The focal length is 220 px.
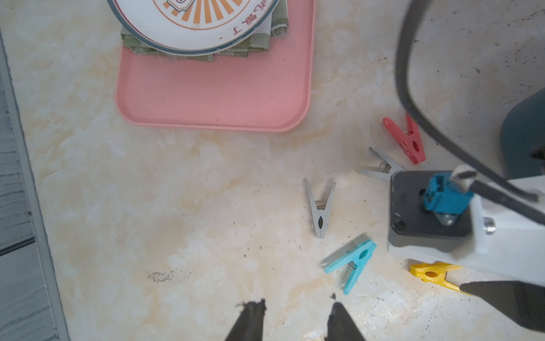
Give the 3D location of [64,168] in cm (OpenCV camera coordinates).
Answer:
(-24.4, -0.1, 27.8)

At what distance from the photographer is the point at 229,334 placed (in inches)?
2.87

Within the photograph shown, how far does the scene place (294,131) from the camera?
242 mm

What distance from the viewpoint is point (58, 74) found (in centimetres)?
29.6

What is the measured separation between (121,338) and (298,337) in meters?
0.191

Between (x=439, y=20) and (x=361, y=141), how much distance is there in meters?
0.150

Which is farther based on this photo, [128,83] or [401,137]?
[128,83]

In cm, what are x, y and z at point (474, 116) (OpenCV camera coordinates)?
(20.8, -5.2, 21.6)

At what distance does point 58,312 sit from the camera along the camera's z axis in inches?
10.04

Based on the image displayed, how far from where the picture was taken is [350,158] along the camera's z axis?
22.9 centimetres

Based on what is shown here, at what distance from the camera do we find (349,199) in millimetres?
224

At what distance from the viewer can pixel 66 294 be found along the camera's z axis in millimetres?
257

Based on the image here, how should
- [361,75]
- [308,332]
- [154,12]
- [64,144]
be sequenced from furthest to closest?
1. [64,144]
2. [154,12]
3. [361,75]
4. [308,332]

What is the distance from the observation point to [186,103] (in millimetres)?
263

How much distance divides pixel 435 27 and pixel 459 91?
0.233 ft

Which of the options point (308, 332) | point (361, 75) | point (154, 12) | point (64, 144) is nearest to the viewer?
point (308, 332)

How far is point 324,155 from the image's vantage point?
23.3 centimetres

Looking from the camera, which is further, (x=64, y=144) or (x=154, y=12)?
(x=64, y=144)

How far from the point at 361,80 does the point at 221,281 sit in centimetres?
25.2

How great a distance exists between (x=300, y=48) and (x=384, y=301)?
0.264 m

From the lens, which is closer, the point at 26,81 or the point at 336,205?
the point at 336,205

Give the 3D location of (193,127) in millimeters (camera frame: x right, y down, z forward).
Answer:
(-88, -44, 257)

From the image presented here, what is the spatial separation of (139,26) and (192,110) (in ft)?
0.304
